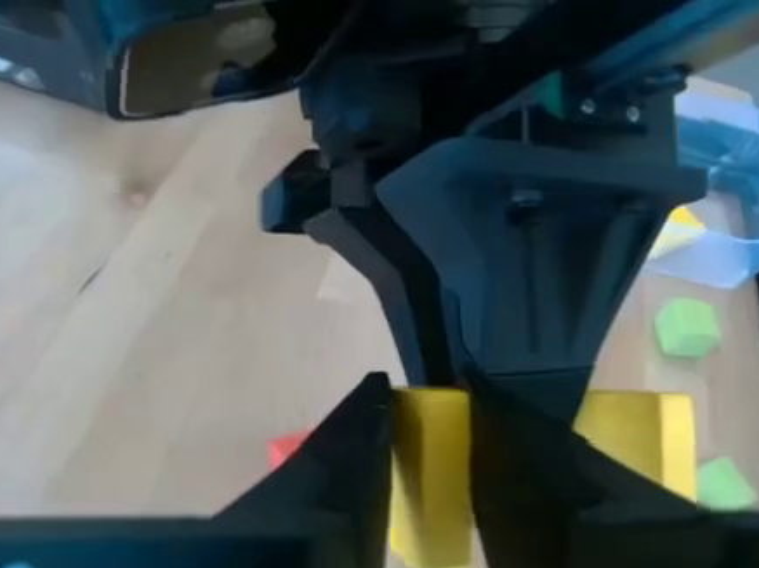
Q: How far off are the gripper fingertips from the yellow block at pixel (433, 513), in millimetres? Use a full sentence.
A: The gap from the gripper tips to the yellow block at pixel (433, 513) is around 20 mm.
